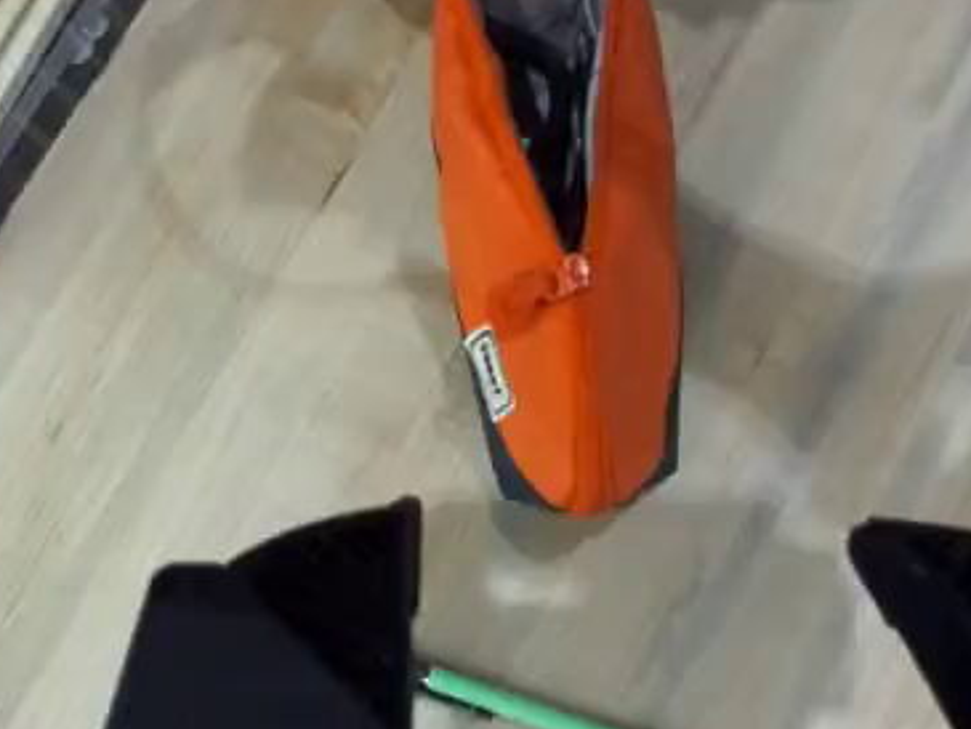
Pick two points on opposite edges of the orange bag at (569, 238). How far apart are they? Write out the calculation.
Physical size ≈ 8.9 cm
Endpoints: (447, 244), (673, 234)
Size in the image = √((673 - 447)² + (244 - 234)²) = 226 px
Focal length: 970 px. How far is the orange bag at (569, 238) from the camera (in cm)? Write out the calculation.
Depth = focal length · physical size / size in the image = 970 · 8.9 / 226 = 38.2 cm
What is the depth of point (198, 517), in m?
0.45
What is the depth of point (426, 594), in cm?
42.8
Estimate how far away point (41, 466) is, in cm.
45.9
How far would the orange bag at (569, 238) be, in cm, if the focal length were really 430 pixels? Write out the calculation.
Depth = focal length · physical size / size in the image = 430 · 8.9 / 226 = 16.9 cm
